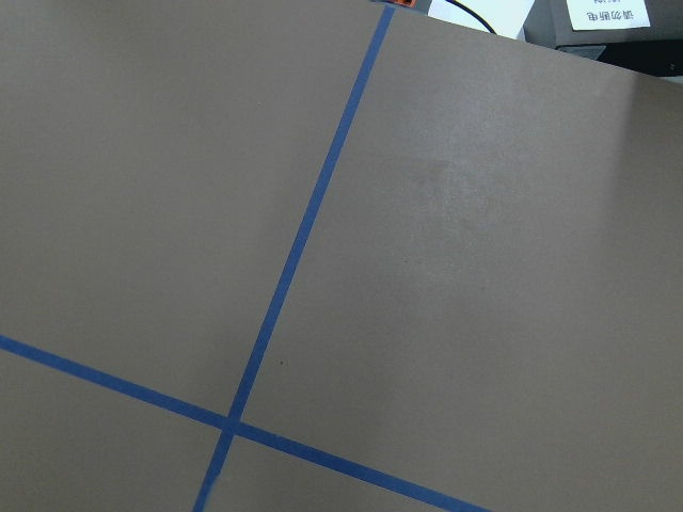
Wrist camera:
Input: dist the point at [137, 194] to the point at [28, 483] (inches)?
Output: 10 in
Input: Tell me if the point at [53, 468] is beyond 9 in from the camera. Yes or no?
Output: Yes
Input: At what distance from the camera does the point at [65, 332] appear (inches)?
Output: 16 in
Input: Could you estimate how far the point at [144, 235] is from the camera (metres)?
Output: 0.42 m
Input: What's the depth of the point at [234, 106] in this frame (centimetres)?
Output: 45 cm
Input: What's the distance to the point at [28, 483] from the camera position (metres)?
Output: 0.37 m
